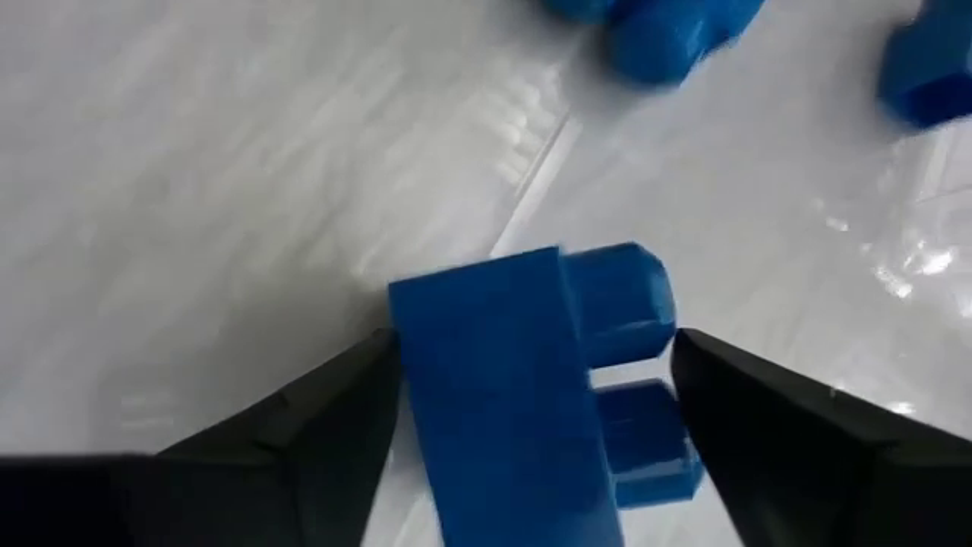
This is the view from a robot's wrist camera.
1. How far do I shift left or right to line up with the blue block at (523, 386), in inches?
About 0.1 inches to the left.
